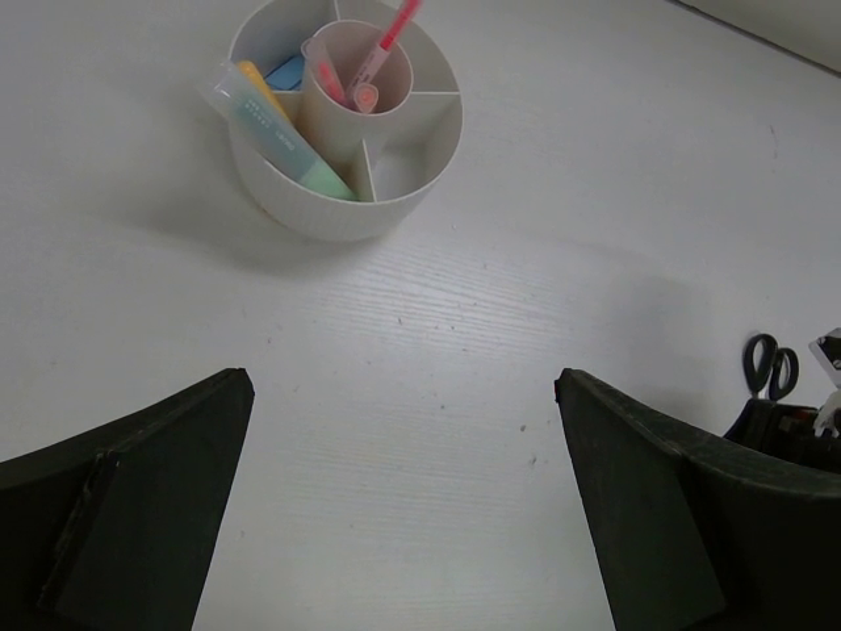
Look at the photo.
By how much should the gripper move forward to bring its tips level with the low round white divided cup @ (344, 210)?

The forward distance from the fingertips along the tool axis to the low round white divided cup @ (344, 210) is 17.0 centimetres.

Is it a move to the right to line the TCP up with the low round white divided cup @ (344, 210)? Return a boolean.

false

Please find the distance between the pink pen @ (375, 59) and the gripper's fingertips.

Distance from the claw tips to the pink pen @ (375, 59) is estimated at 23.4 centimetres.

